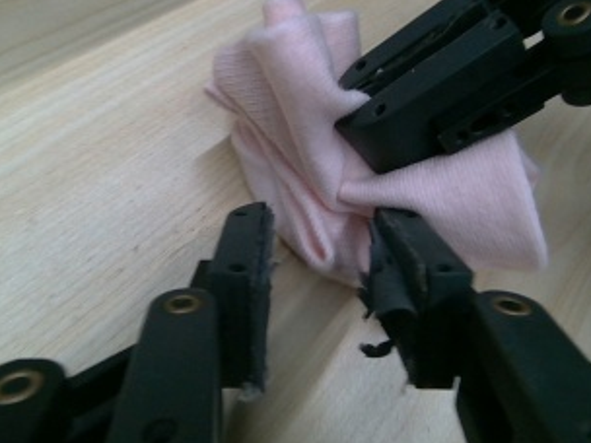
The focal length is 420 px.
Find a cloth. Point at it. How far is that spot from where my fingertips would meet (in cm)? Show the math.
Where the fingertips would meet: at (319, 245), depth ≈ 11.4 cm
Cloth: at (300, 102), depth ≈ 9.0 cm
Ahead = object depth - fingertip depth = 9.0 - 11.4 = -2.4 cm
Right of the fingertips ≈ -0.6 cm
Down from the fingertips ≈ -3.2 cm
Total distance = √(ahead² + right² + down²) = √((-2.4)² + (-0.6)² + (-3.2)²) = 4.0 cm
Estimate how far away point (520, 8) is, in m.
0.097
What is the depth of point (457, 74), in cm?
8.0
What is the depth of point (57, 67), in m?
0.129
